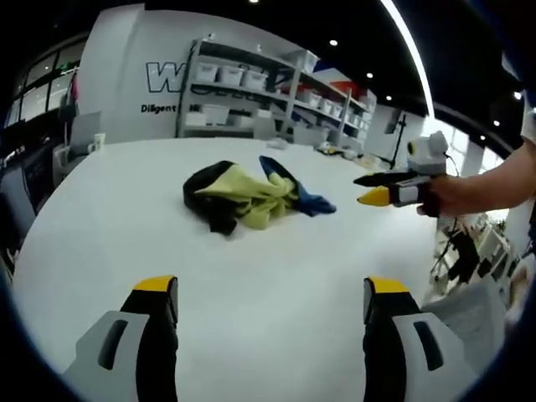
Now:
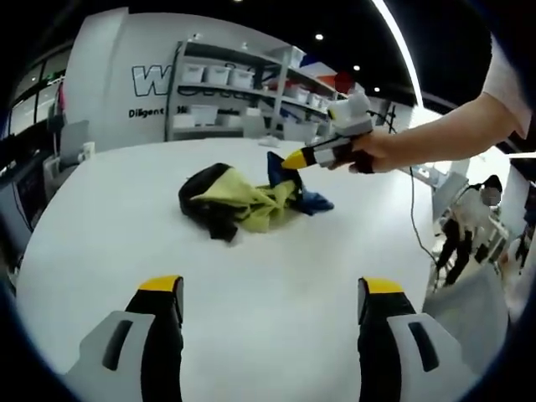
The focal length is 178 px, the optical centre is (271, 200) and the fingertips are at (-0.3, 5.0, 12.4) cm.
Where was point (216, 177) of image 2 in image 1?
[220, 173]
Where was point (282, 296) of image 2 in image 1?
[281, 292]
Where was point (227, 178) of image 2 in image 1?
[230, 174]
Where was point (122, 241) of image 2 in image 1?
[125, 228]
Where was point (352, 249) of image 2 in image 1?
[350, 250]
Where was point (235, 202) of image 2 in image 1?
[237, 197]
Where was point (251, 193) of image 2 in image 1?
[252, 189]
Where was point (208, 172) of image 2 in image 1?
[214, 169]
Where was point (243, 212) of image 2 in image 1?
[244, 207]
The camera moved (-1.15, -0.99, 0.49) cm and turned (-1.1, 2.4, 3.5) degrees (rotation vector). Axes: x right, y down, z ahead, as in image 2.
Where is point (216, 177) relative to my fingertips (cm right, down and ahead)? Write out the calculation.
Same point in image 1: (220, 173)
Lens distortion: small
Without the rotation = (220, 173) rotated by (1.1, -2.4, -3.5) degrees = (210, 173)
Parallax in x = 210 - 216 = -6 px, too small to triangulate
Depth ≈ 32.4 cm
Right of the camera ≈ -10.4 cm
Down from the camera ≈ -4.4 cm
From the fingertips = (right, down, depth) - fingertips = (-10.4, -4.4, 32.4) - (-0.3, 5.0, 12.4) = (-10.1, -9.4, 20.0) cm
Between the fingers? no
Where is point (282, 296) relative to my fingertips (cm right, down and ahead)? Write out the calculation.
Same point in image 1: (281, 292)
Lens distortion: too large to triangulate
Depth ≈ 19.9 cm
Right of the camera ≈ 1.4 cm
Down from the camera ≈ 11.9 cm
From the fingertips = (right, down, depth) - fingertips = (1.4, 11.9, 19.9) - (-0.3, 5.0, 12.4) = (1.7, 6.9, 7.5) cm
Between the fingers? no
